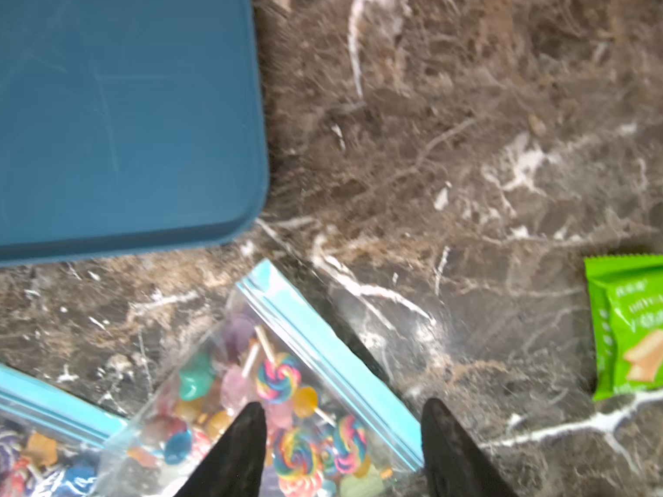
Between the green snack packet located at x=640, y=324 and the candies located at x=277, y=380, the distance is 19.8 cm.
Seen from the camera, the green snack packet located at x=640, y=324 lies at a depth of 14.8 cm.
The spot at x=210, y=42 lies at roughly 14.9 cm from the camera.
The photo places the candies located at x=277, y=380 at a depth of 17.0 cm.
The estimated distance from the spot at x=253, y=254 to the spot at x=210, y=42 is 10.3 cm.
